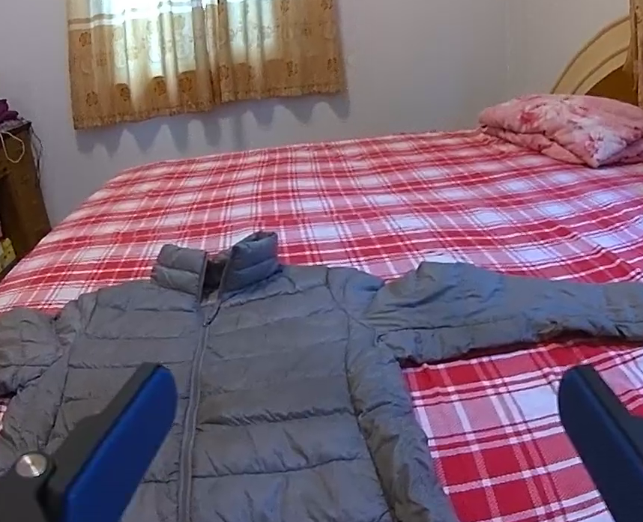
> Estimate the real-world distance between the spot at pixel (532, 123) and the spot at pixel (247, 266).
1.112 m
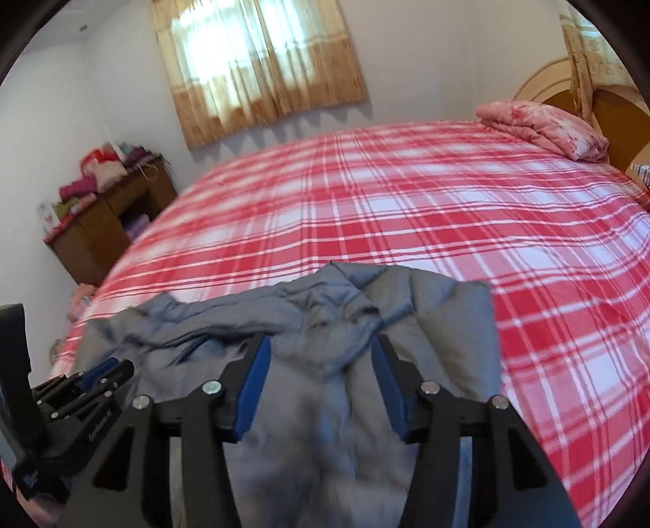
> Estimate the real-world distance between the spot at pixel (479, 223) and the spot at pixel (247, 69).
2.031 m
